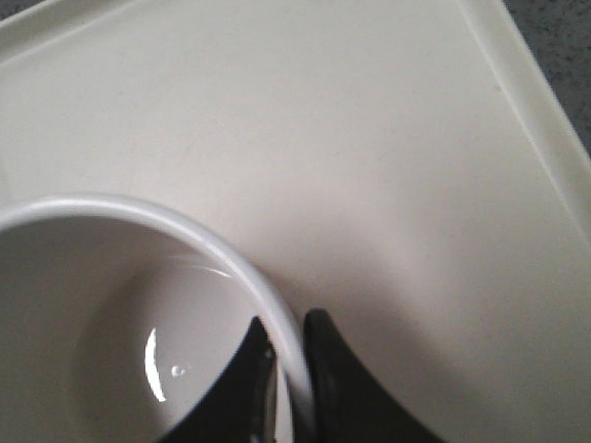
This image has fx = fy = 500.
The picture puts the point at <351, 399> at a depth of 78 mm.
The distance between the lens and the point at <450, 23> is 192 mm.
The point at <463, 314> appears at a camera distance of 178 mm.
